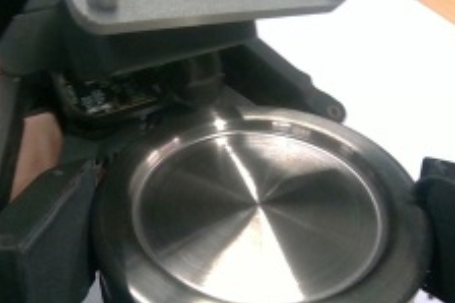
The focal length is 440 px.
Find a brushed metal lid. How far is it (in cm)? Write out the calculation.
Position in the image: (261, 224)
Edges: (98, 255), (429, 255)
Size in pixels = 429 − 98 = 331 px
True size ≈ 5.9 cm
Depth = focal length × true size ÷ size in pixels = 440 × 5.9 ÷ 331 = 7.8 cm
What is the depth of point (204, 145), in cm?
9.4
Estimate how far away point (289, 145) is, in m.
0.095
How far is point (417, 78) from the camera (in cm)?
44.8
